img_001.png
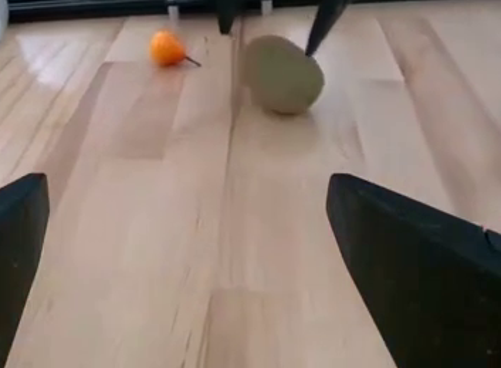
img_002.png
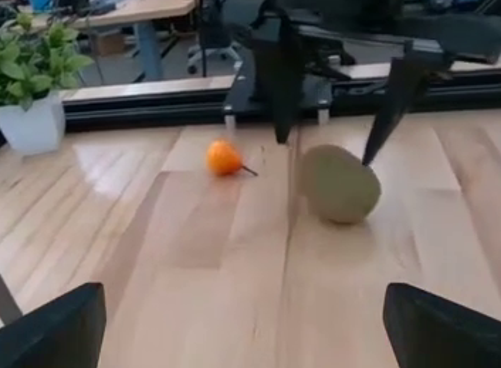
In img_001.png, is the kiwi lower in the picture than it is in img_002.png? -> No.
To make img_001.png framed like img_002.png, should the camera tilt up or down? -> Up.
